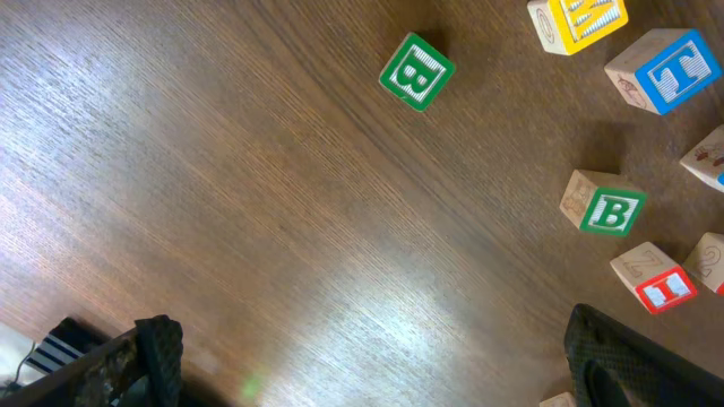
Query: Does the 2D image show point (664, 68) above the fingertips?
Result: yes
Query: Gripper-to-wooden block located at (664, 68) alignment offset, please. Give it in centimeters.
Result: 15.1 right, then 5.3 up
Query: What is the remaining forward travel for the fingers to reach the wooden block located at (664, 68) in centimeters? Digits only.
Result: 12.2
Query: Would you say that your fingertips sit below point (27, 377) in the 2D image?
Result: no
